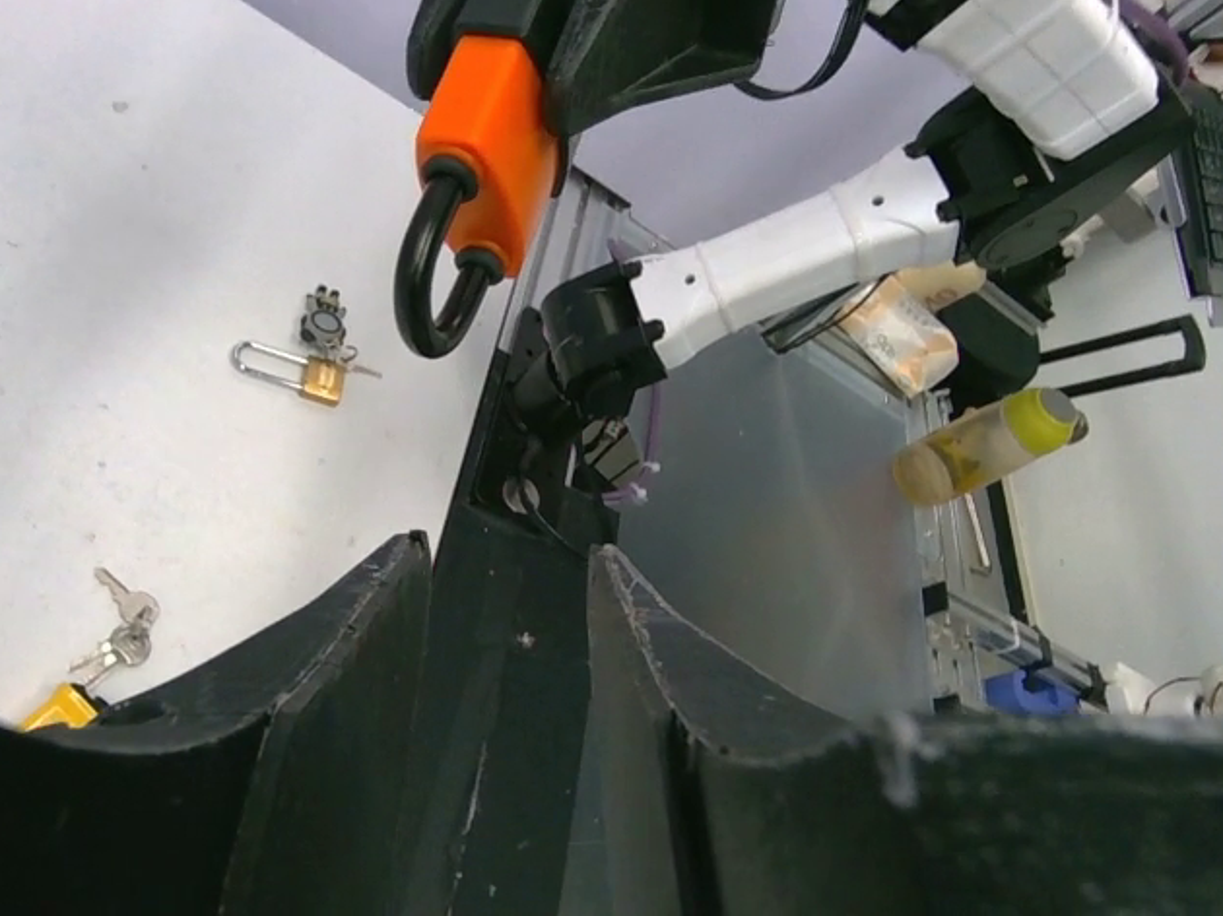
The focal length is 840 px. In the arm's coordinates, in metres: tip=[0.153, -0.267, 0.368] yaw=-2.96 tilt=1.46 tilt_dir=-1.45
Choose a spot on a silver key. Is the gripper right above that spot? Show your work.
Silver key: pixel (140, 610)
Where the gripper would land: (136, 820)
Error right in the picture ≈ -0.024 m
Error up in the picture ≈ 0.103 m
Picture right, in the arm's axes = (cos(yaw), sin(yaw)) = (cos(-2.96), sin(-2.96)) = (-0.984, -0.181)
Picture up, in the arm's axes = (-sin(yaw), cos(yaw)) = (0.181, -0.984)
Move = error right * picture right + error up * picture up = -0.024 * (-0.984, -0.181) + 0.103 * (0.181, -0.984) = (0.042, -0.097) m
New position = tip + move = (0.153, -0.267) + (0.042, -0.097) = (0.195, -0.364) m
Length of the move = sqrt(0.042^2 + (-0.097)^2) = 0.106 m
Lined up (within 0.02 m)? 0.106 >= 0.02, so no
